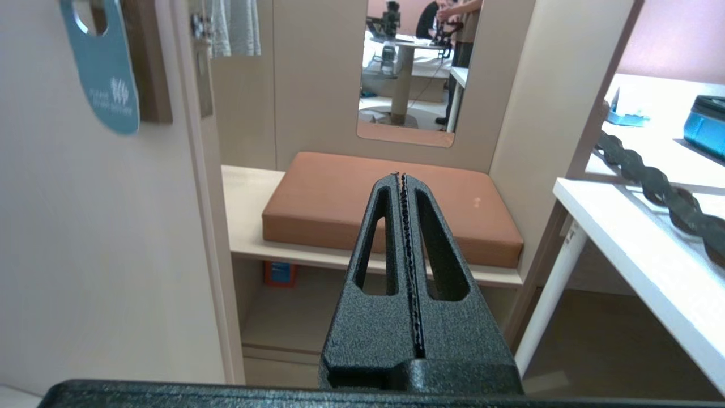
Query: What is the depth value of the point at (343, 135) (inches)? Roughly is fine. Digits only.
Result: 51
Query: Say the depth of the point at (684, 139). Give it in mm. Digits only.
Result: 1078
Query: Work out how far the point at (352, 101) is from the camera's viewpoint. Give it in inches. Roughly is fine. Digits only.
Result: 49
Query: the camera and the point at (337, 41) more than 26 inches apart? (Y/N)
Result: Y
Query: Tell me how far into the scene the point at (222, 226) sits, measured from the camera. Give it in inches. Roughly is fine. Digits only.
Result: 24
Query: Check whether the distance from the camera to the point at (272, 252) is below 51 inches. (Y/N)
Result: Y
